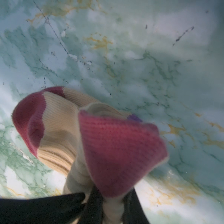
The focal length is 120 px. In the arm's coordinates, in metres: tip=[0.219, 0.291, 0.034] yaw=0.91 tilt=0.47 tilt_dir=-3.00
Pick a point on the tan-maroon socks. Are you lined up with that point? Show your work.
Tan-maroon socks: pixel (56, 135)
Where the gripper would land: (117, 162)
Offset right in the picture ≈ -0.059 m
Offset up in the picture ≈ 0.021 m
Picture right, in the arm's axes = (cos(yaw), sin(yaw)) = (cos(0.91), sin(0.91)) = (0.614, 0.790)
Picture up, in the arm's axes = (-sin(yaw), cos(yaw)) = (-0.790, 0.614)
Move = offset right × picture right + offset up × picture up = -0.059 × (0.614, 0.790) + 0.021 × (-0.790, 0.614) = (-0.053, -0.034) m
Goal = tip + move = (0.219, 0.291) + (-0.053, -0.034) = (0.166, 0.257) m
Length of the move = √((-0.053)² + (-0.034)²) = 0.063 m
Lined up (within 0.02 m)? 0.063 ≥ 0.02, so no
